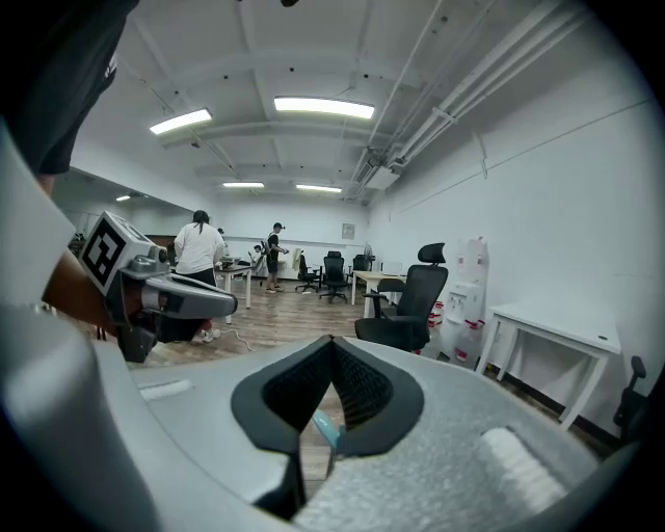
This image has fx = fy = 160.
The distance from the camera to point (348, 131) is 2.5 m.
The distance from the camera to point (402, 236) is 3.1 m.
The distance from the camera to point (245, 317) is 2.2 m.
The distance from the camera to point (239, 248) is 5.1 m.
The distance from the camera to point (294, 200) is 5.1 m.
